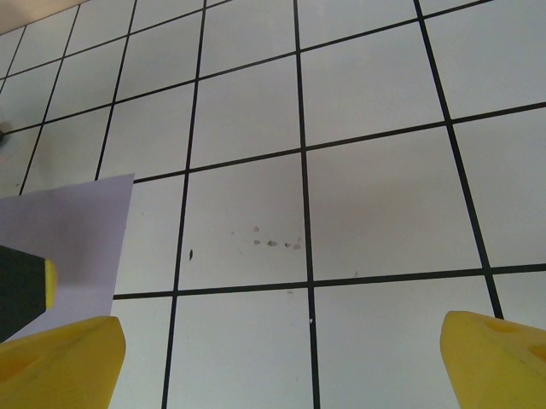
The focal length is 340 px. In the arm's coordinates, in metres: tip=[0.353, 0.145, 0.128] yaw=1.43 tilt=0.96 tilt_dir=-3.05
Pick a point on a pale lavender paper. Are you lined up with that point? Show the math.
Pale lavender paper: at (71, 226)
Spot straight below the gripper: (345, 351)
Gap right in the picture: about -0.233 m
Gap up in the picture: about 0.111 m
Picture right, in the arm's axes = (cos(yaw), sin(yaw)) = (cos(1.43), sin(1.43)) = (0.140, 0.990)
Picture up, in the arm's axes = (-sin(yaw), cos(yaw)) = (-0.990, 0.140)
Move = gap right * picture right + gap up * picture up = -0.233 * (0.140, 0.990) + 0.111 * (-0.990, 0.140) = (-0.143, -0.215) m
New position = tip + move = (0.353, 0.145) + (-0.143, -0.215) = (0.210, -0.070) m
Distance to move = sqrt((-0.143)^2 + (-0.215)^2) = 0.258 m
Lined up (within 0.02 m)? 0.258 >= 0.02, so no
